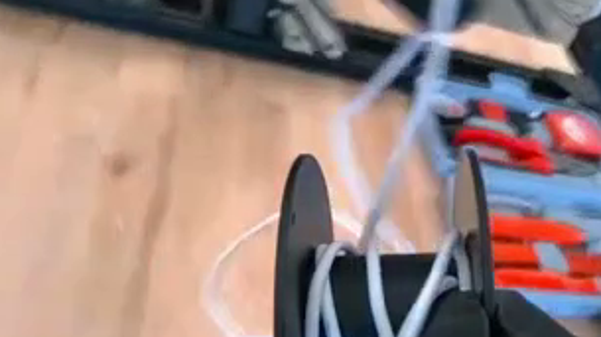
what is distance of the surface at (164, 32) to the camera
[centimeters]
Roughly 55.9 cm.
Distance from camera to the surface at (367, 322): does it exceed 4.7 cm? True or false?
True.
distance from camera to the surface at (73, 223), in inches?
Roughly 15.8 in.
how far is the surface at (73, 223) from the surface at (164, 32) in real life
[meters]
Roughly 0.215 m.
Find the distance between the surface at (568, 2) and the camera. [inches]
Roughly 129.5 in.
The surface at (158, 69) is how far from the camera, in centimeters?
Roughly 53.2 cm.
